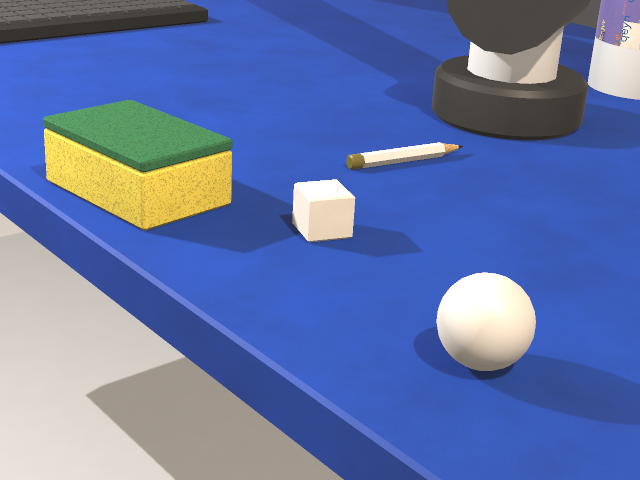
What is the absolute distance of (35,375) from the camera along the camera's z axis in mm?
1833

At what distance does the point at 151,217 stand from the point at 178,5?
50.5 centimetres

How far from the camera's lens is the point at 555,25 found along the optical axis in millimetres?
660

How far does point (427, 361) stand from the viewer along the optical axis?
0.418 m

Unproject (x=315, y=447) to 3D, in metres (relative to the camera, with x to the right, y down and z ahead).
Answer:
(-0.002, 0.082, 0.399)

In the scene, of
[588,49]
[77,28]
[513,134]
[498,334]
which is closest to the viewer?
[498,334]

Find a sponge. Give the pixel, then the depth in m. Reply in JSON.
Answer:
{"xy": [138, 162], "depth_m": 0.508}

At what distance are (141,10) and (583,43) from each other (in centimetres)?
43.0

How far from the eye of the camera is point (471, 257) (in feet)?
1.690

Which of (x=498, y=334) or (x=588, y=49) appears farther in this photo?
(x=588, y=49)

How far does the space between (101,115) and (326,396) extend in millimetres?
257

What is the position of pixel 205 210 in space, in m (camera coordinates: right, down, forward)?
(-0.062, -0.016, 0.548)

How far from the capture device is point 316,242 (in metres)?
0.522

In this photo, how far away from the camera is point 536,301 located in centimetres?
47.4

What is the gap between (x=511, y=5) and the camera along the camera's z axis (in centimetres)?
66.8

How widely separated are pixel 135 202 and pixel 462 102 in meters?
0.276

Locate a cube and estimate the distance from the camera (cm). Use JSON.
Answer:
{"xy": [323, 210], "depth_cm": 51.5}

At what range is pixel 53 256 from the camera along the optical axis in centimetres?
229.0
